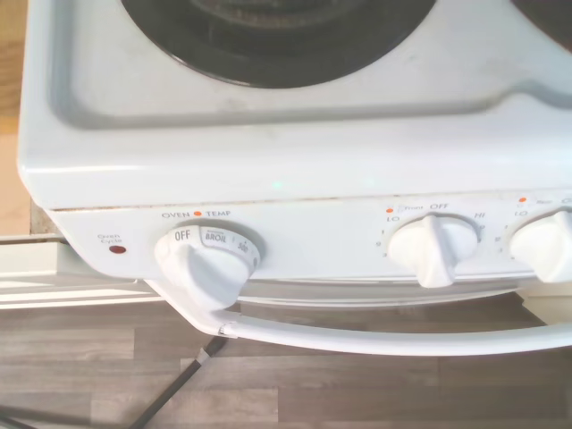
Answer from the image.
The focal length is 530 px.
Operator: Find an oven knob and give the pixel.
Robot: column 206, row 259
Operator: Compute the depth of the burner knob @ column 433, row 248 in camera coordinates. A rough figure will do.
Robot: about 0.29 meters
